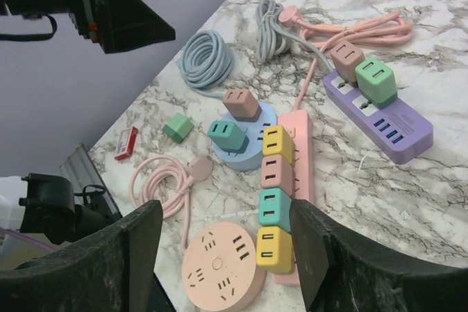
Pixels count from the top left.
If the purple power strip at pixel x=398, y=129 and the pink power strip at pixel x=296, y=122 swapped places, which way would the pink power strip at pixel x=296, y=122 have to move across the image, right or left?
right
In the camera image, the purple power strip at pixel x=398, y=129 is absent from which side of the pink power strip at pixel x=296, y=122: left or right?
left
